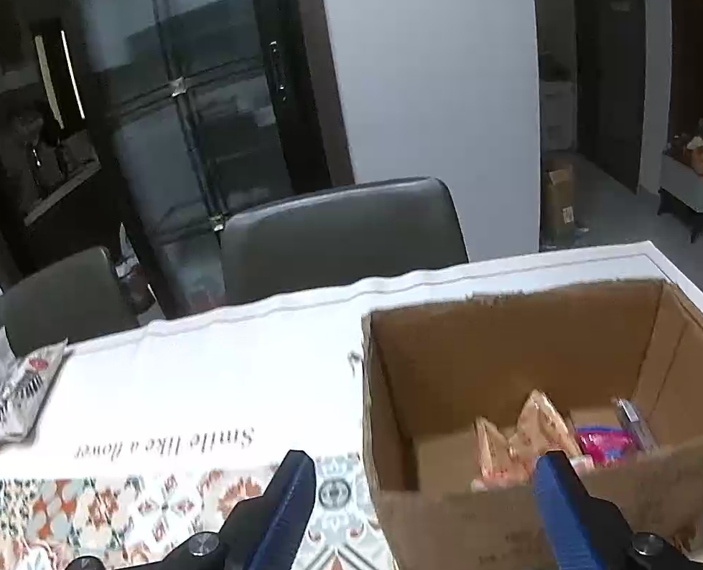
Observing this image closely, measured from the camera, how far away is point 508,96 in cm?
119.0

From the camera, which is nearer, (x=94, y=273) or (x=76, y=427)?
(x=76, y=427)

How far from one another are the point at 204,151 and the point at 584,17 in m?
2.860

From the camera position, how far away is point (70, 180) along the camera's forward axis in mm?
2287

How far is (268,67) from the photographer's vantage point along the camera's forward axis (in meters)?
1.227

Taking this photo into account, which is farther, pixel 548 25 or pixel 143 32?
pixel 548 25

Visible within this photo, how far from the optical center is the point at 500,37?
3.586 feet

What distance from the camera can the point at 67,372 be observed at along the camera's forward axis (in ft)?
2.055

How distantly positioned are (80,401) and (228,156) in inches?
40.63

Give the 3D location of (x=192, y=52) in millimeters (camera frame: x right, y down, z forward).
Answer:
(-526, -743, 1201)

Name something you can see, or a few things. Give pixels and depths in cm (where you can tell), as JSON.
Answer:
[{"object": "white cloth", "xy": [165, 444], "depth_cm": 44.7}, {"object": "open brown cardboard box", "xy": [546, 426], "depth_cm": 31.6}, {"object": "patterned packet", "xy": [18, 391]}]

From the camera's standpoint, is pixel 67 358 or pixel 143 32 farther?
pixel 143 32

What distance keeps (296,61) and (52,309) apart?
947 mm

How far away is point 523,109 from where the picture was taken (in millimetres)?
1209

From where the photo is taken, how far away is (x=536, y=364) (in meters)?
0.321

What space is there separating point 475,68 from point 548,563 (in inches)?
49.30

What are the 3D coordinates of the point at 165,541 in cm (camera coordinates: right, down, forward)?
(-18.7, 23.0, 34.0)

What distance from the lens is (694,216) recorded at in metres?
1.787
